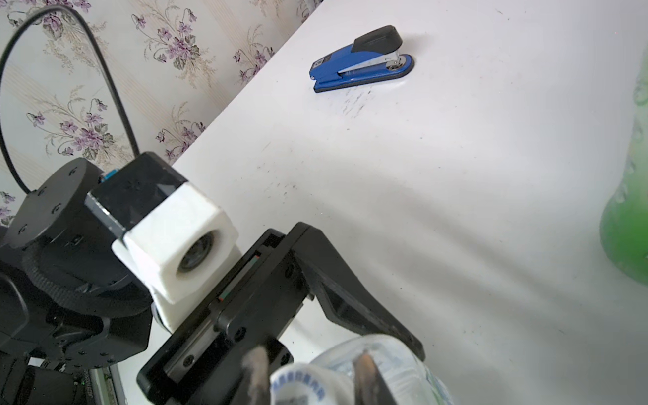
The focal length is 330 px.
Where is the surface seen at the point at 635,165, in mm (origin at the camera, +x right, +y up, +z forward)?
(171, 19, 193)

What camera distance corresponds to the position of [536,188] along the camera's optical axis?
12.19 inches

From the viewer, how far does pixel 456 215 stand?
0.328 metres

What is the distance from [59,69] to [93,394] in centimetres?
47.0

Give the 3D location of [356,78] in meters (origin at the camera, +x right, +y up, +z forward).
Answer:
(0.047, 0.171, 0.487)

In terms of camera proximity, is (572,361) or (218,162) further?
(218,162)

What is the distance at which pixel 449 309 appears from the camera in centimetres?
29.0

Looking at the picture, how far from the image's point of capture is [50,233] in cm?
17.0

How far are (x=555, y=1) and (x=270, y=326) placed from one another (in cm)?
48.5

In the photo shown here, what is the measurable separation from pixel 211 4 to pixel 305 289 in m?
0.635

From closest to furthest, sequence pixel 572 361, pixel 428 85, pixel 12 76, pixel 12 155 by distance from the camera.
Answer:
1. pixel 572 361
2. pixel 428 85
3. pixel 12 76
4. pixel 12 155

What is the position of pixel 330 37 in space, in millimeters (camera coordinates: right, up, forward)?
(11, 285, 604)

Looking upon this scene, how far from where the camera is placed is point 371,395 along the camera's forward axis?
8.2cm

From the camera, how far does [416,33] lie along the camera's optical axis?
501 millimetres

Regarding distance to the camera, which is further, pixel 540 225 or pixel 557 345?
pixel 540 225

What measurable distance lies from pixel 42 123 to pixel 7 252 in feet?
1.580

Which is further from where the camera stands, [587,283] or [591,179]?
[591,179]

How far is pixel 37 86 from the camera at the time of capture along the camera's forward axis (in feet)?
1.680

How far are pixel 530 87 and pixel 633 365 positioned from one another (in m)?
0.253

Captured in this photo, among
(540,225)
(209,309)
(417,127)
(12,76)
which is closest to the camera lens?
(209,309)

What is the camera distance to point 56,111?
540 millimetres

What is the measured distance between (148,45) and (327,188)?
456mm

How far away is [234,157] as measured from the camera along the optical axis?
21.29 inches
